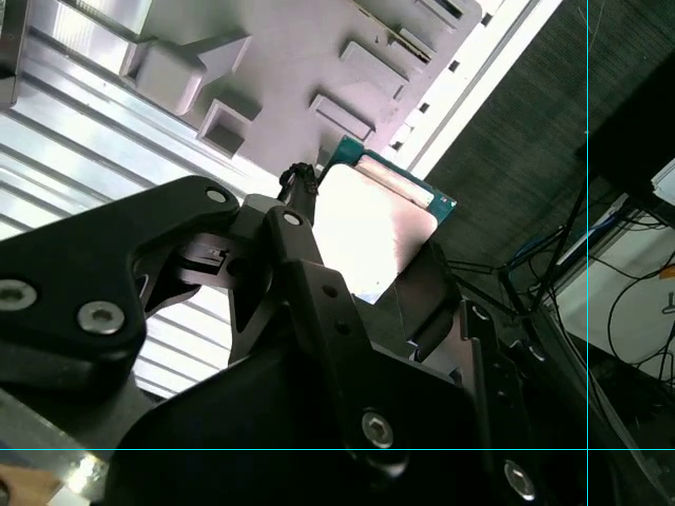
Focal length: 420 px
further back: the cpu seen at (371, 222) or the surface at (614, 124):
The surface at (614, 124).
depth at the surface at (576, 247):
111 centimetres.
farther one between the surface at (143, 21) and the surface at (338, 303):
The surface at (143, 21).
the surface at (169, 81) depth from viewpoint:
22 centimetres.
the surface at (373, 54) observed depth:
33 centimetres.
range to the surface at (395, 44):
31 centimetres.
